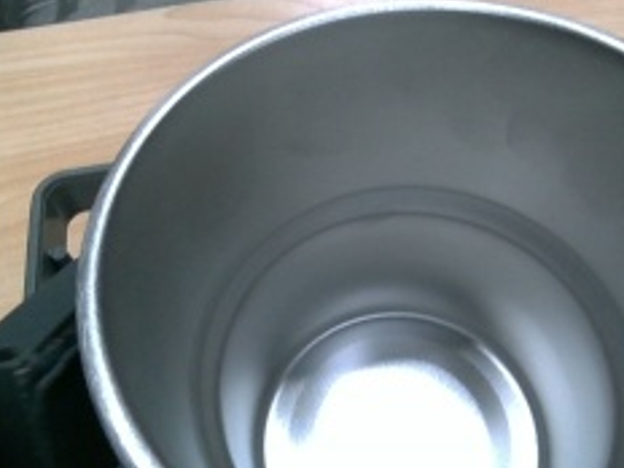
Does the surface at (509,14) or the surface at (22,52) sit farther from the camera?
surface at (22,52)
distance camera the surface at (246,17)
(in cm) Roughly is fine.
30
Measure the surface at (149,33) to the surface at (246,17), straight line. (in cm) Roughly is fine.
5
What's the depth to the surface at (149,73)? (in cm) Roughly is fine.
28
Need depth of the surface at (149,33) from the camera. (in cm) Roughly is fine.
30
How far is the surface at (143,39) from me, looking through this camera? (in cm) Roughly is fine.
30
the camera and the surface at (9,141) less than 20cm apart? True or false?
False.
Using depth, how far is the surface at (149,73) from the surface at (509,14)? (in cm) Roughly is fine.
24
